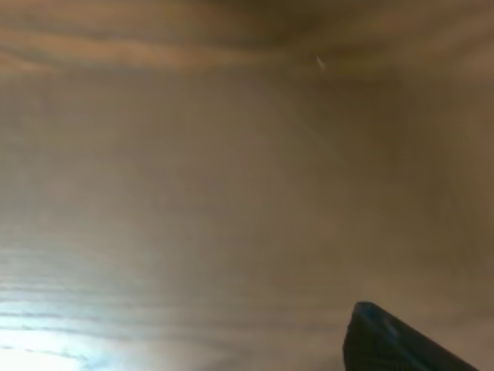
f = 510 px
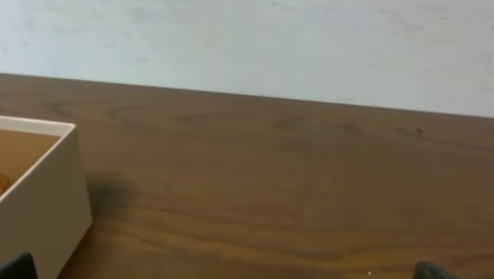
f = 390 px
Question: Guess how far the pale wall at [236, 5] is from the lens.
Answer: About 21.4 inches from the camera.

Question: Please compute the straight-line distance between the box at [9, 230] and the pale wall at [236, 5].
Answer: roughly 16.7 inches

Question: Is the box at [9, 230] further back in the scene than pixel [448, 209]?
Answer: no

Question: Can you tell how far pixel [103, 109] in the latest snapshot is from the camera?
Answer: The camera is 21.0 inches from pixel [103, 109] in the latest snapshot.

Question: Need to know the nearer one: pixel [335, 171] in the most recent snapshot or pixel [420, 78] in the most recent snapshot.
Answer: Going with pixel [335, 171] in the most recent snapshot.

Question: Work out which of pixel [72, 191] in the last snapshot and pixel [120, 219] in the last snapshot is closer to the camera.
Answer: It's pixel [72, 191] in the last snapshot.

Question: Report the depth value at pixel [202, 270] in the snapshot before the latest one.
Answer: That's 12.6 inches.

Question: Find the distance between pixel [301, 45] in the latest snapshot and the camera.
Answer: 22.3 inches.

